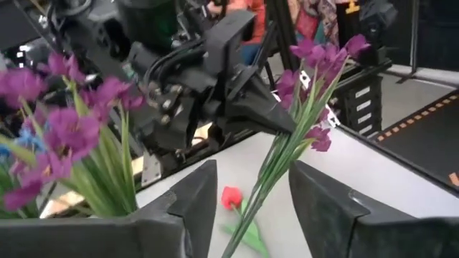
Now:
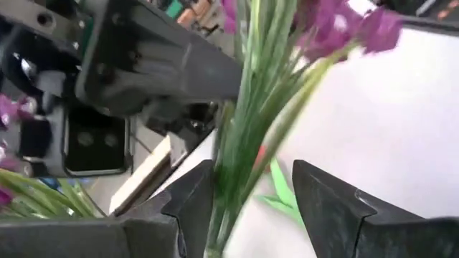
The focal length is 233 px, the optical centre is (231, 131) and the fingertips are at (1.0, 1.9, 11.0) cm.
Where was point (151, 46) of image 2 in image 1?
[252, 94]
